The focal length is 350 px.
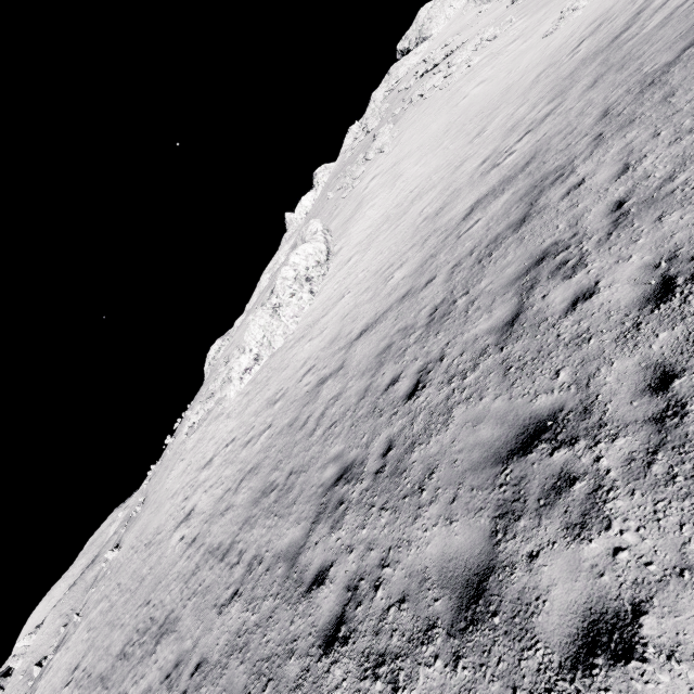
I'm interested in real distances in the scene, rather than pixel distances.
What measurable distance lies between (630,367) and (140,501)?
31263mm

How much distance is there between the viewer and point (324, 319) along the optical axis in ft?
58.2

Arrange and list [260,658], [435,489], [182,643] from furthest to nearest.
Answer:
[182,643]
[260,658]
[435,489]

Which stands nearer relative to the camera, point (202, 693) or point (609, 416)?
point (609, 416)

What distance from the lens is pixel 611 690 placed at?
224 cm

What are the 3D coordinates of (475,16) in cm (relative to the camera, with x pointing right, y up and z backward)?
(1768, 4544, -4775)

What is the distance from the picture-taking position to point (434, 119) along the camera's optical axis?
25500mm

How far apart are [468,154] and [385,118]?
2478 centimetres

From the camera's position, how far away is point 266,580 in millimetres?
6824

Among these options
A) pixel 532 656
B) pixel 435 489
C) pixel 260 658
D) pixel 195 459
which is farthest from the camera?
pixel 195 459

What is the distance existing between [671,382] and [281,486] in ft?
27.9

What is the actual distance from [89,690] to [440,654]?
1500 centimetres

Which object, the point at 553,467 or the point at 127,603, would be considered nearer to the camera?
the point at 553,467

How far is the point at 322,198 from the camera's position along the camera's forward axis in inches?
1480

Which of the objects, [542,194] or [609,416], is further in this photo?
[542,194]

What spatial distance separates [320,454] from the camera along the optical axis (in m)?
8.66

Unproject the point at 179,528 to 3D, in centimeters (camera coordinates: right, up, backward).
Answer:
(-722, -783, -1496)

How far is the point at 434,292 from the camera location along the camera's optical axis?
983 centimetres

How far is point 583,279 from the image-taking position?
5285 mm

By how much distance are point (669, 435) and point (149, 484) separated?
32183 mm

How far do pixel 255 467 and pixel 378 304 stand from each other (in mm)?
7469

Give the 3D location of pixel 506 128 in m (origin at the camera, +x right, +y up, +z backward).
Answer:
(7.23, 9.88, -15.69)

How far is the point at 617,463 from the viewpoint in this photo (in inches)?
123
